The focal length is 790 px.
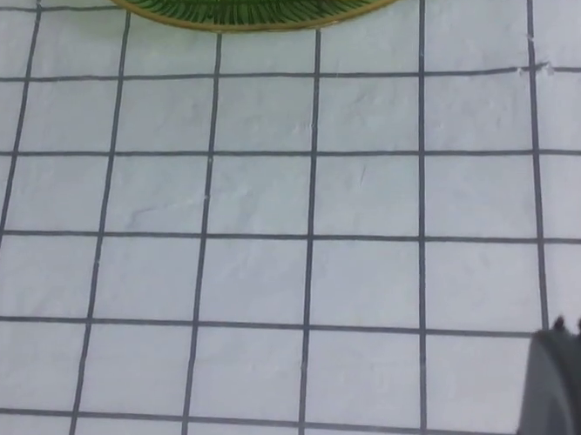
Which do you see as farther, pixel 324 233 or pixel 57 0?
pixel 57 0

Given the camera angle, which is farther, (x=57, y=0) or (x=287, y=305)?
(x=57, y=0)

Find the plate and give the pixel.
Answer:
(182, 1)

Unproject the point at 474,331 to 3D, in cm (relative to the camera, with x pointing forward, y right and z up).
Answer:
(32.0, 7.4, -4.6)

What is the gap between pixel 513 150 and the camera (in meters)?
0.34

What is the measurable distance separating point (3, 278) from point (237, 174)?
4.55 inches

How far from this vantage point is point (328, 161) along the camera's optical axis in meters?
0.35

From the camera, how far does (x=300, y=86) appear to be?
1.200 ft

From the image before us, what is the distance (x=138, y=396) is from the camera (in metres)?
0.33

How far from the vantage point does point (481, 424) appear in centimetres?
30.8

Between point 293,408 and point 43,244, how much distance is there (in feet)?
0.45

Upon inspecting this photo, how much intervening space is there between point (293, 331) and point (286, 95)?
0.11 metres

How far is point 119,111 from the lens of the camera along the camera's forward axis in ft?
1.23

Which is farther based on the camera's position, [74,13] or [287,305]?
[74,13]

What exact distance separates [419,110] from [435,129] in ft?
0.04

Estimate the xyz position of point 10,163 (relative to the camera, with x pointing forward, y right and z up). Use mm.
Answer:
(372, -133, 26)

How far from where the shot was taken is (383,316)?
1.074 ft

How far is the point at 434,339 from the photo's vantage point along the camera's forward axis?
0.32 m
